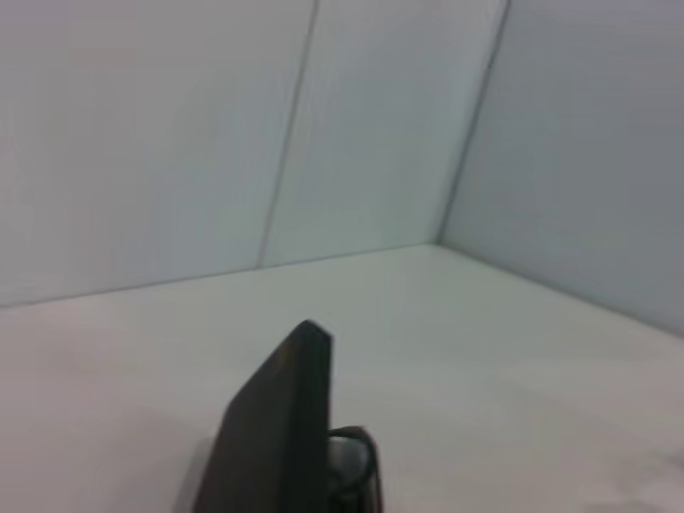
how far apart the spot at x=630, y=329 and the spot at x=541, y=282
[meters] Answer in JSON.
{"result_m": 0.132}
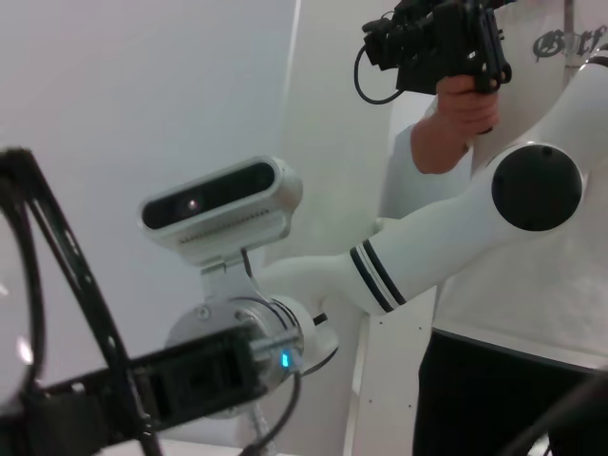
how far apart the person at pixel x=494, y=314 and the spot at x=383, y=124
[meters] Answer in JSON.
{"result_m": 1.207}
